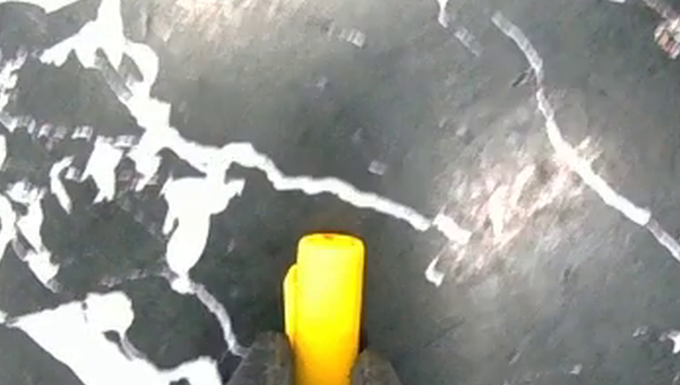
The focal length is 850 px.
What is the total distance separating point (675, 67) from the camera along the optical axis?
0.145m

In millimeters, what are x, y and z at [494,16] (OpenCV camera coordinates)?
(25, -29, 143)

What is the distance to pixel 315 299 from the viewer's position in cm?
13.7

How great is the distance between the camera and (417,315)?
0.150 metres

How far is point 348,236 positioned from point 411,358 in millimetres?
25

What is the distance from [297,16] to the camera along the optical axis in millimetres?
142

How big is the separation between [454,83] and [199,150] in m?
0.044

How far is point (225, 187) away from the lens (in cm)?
14.6

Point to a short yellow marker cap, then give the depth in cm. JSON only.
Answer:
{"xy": [327, 342], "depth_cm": 13.8}

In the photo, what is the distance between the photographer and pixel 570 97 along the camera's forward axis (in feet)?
0.476

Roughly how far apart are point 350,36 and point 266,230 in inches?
1.41

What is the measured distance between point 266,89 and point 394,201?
29mm

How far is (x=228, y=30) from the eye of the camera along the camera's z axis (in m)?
0.143

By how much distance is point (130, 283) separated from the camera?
14.9 centimetres

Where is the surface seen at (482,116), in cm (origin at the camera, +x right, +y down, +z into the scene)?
(2.4, -1.3, 14.5)
